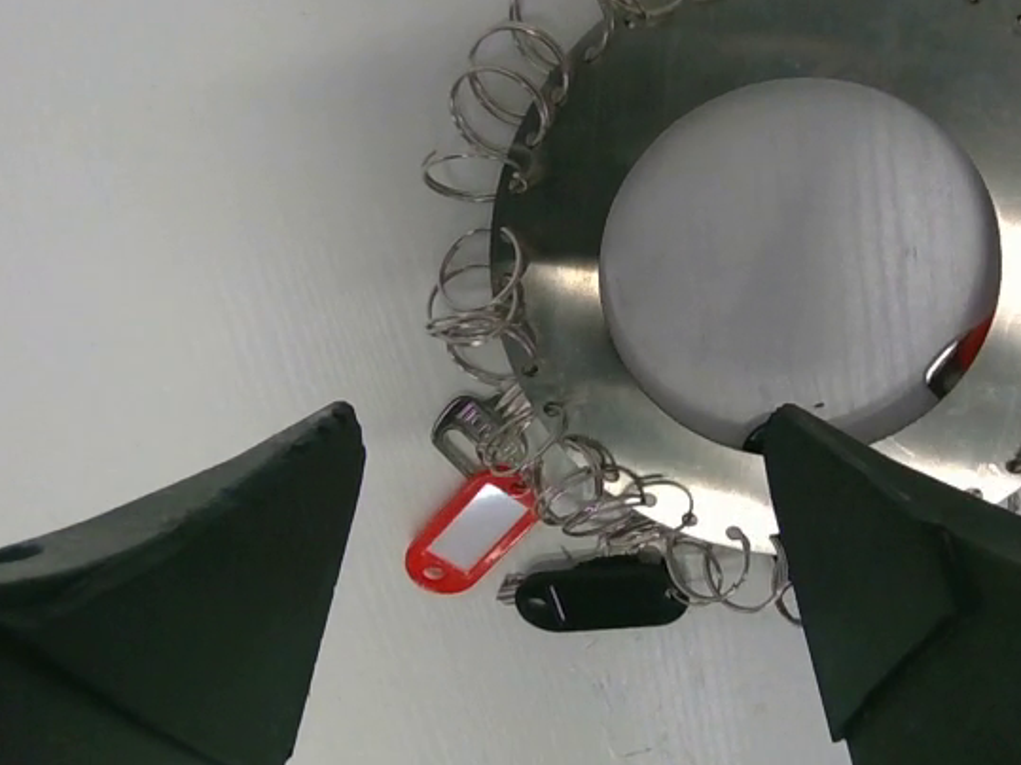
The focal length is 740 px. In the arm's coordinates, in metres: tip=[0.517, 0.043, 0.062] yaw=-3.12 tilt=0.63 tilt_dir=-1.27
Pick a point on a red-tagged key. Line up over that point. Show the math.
Red-tagged key: at (485, 515)
Where the gripper would land: (593, 362)
Error right in the image ≈ -0.029 m
Error up in the image ≈ -0.047 m
Image right, in the arm's axes = (cos(yaw), sin(yaw)) = (cos(-3.12), sin(-3.12)) = (-1.000, -0.022)
Image up, in the arm's axes = (-sin(yaw), cos(yaw)) = (0.022, -1.000)
Move = error right × image right + error up × image up = -0.029 × (-1.000, -0.022) + (-0.047) × (0.022, -1.000) = (0.028, 0.048) m
Goal = tip + move = (0.517, 0.043) + (0.028, 0.048) = (0.545, 0.091) m
Distance to move = √(0.028² + 0.048²) = 0.056 m
Already lined up (within 0.02 m)? 0.056 ≥ 0.02, so no
